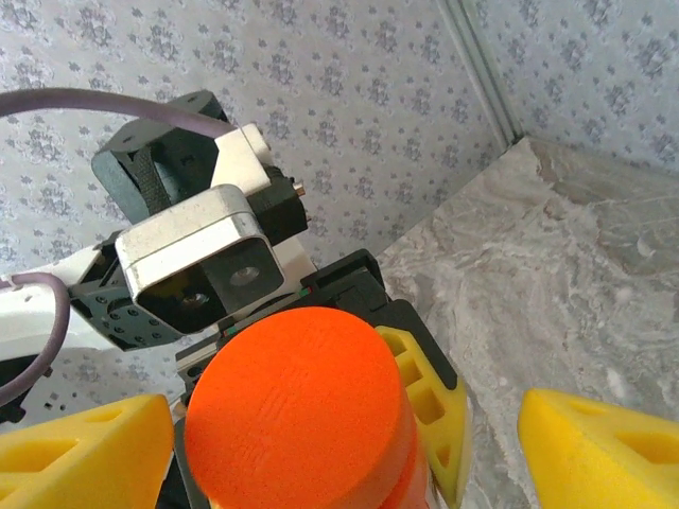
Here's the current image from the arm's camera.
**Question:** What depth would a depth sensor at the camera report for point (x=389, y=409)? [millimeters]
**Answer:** 81

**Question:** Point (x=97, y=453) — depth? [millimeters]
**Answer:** 67

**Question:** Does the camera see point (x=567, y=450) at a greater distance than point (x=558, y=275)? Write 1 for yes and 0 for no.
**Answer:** 0

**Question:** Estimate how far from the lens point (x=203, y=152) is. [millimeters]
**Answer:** 196

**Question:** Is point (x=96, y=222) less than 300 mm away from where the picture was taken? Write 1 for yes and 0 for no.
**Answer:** 0

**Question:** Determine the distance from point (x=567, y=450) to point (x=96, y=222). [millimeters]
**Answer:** 749

